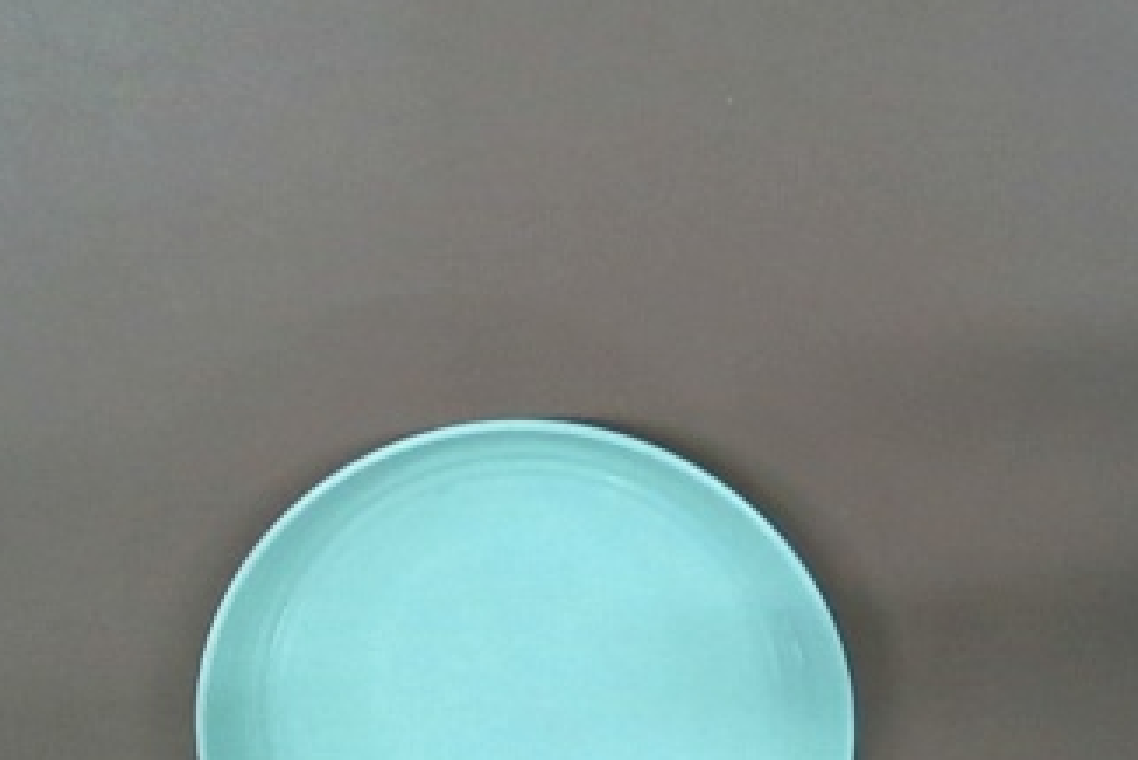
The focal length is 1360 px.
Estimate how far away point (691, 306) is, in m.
0.403
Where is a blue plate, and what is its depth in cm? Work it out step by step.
Pixel: (526, 723)
Endpoints: (197, 724), (852, 724)
Apparent size = 852 - 197 = 655 px
Physical size ≈ 19.8 cm
Distance from the camera = focal length × physical size / apparent size = 1360 × 19.8 / 655 = 41.1 cm
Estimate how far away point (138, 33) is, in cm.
39.0
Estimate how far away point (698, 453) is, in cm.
41.3
